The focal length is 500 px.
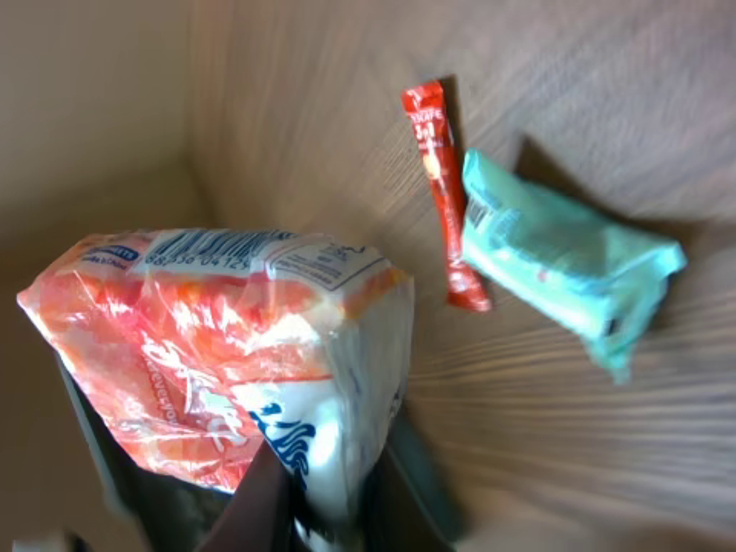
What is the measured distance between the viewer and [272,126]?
547 mm

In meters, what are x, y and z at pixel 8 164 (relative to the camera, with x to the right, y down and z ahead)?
(-0.524, -0.162, 0.680)

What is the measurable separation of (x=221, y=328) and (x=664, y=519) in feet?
1.066

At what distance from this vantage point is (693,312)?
23.7 centimetres

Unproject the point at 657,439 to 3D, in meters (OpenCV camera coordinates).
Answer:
(0.156, 0.089, 0.281)

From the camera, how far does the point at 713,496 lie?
26.5 centimetres

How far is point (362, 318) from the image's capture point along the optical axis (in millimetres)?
70

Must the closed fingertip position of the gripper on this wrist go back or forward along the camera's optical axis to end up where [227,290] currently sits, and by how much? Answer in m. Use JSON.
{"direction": "back", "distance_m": 0.020}

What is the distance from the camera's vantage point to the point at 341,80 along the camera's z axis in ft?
1.315

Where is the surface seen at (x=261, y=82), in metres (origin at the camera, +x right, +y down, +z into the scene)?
(-0.116, -0.209, 0.527)

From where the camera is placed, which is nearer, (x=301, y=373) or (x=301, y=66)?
(x=301, y=373)

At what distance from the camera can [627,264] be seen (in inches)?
8.59

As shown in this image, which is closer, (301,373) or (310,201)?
(301,373)

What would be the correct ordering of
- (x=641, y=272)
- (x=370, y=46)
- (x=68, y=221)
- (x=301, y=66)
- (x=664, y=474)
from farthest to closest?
1. (x=68, y=221)
2. (x=301, y=66)
3. (x=370, y=46)
4. (x=664, y=474)
5. (x=641, y=272)

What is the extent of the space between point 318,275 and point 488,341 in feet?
1.035

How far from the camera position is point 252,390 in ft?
0.228

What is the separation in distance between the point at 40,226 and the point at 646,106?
3.056 ft

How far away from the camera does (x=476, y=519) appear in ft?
1.633

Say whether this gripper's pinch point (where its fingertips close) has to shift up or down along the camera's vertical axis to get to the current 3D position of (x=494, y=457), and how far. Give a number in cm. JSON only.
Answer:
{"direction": "down", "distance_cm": 11.8}

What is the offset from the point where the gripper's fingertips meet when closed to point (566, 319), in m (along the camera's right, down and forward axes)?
(0.103, -0.013, 0.153)

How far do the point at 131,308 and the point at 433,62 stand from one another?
11.03 inches

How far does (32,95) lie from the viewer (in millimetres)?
597

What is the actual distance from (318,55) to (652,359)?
33.1cm

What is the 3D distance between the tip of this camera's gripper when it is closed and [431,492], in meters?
0.480

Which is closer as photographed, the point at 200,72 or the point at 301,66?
the point at 301,66

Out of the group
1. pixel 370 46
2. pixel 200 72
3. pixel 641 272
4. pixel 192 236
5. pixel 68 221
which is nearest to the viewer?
pixel 192 236

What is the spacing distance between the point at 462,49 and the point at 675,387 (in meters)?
0.212
